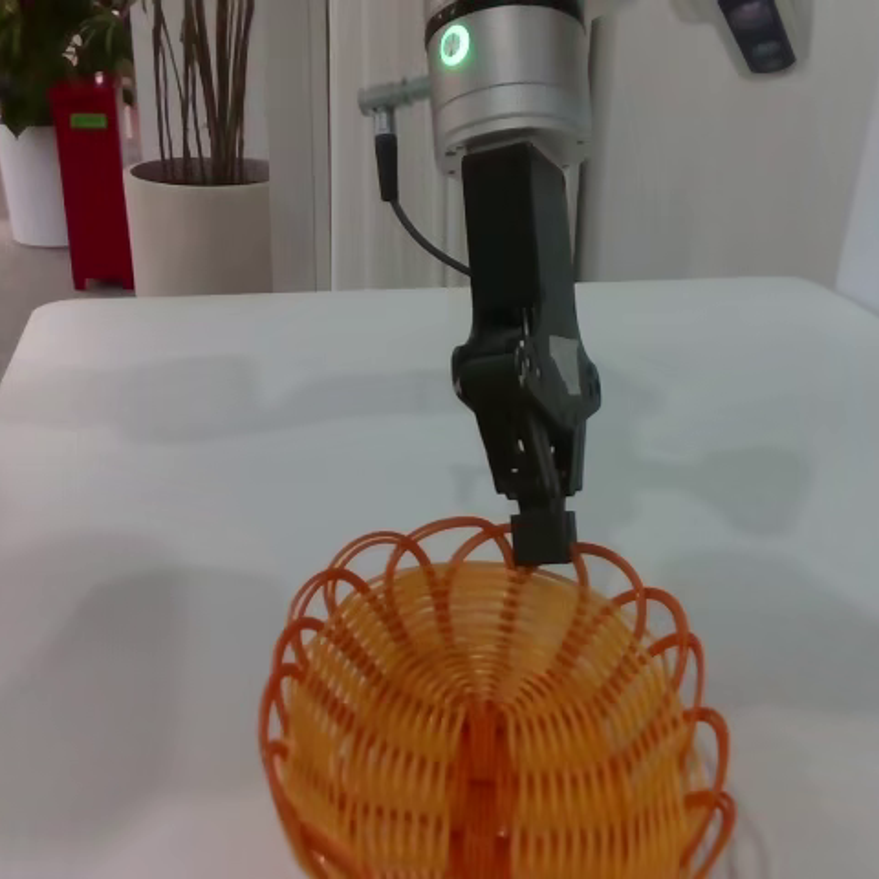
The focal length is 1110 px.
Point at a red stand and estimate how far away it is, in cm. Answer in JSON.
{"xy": [85, 105], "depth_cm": 296.5}
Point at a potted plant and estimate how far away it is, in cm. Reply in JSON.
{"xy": [198, 200], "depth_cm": 231.0}
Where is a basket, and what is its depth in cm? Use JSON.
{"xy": [478, 718], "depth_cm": 35.8}
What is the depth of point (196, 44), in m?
2.215
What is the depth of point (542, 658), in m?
0.373
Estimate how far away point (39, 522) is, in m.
0.497
